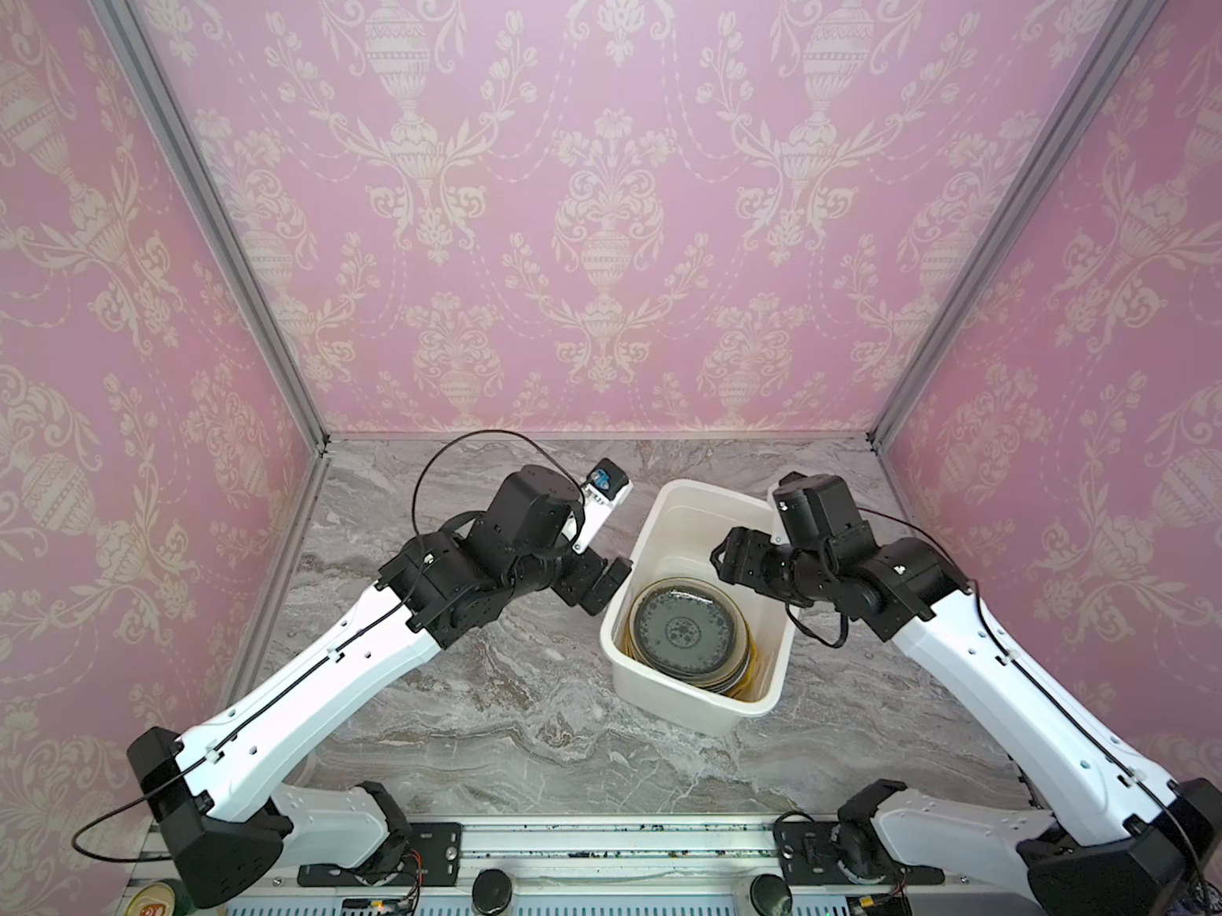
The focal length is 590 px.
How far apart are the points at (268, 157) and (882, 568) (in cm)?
95.9
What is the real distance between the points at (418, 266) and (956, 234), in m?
0.87
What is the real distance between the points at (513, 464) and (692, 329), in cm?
43.2
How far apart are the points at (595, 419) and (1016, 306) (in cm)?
73.2
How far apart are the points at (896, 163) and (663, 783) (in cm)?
94.5
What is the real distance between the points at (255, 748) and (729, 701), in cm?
51.5
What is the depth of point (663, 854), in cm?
76.9
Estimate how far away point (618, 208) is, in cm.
90.2
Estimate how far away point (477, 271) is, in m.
0.98
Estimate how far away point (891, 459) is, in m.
1.26
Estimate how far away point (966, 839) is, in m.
0.53
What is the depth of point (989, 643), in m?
0.46
